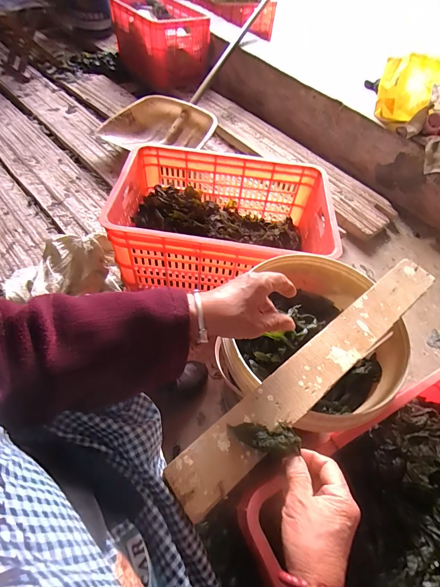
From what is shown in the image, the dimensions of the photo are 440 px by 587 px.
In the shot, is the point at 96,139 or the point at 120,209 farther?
the point at 96,139

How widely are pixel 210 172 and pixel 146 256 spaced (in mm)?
357

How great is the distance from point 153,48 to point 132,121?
1.504 ft

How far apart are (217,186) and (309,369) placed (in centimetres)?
70.3

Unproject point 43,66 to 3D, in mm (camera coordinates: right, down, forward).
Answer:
(-1050, -1354, 1792)

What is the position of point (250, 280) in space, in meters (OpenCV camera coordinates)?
(0.035, -0.015, 0.340)

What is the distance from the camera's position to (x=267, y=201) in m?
0.977

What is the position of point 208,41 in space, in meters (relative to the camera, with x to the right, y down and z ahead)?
(-0.063, -1.367, 1.631)

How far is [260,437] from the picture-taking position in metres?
0.345

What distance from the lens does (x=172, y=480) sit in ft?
1.086

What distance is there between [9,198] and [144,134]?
2.176 ft

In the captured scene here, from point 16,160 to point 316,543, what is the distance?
1640mm

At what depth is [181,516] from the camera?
0.323 meters

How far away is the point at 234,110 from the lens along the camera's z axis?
1.579 meters

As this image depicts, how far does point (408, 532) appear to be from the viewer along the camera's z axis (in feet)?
1.647

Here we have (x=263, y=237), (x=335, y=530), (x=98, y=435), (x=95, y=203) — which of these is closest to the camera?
(x=335, y=530)

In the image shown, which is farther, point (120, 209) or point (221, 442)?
point (120, 209)

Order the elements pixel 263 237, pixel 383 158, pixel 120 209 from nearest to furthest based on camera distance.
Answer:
pixel 120 209, pixel 263 237, pixel 383 158

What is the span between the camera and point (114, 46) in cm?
210.5

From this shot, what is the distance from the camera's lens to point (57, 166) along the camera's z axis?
1317 mm

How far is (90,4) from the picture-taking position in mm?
1924

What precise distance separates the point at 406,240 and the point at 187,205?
92.5 cm

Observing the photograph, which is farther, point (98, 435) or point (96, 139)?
point (96, 139)
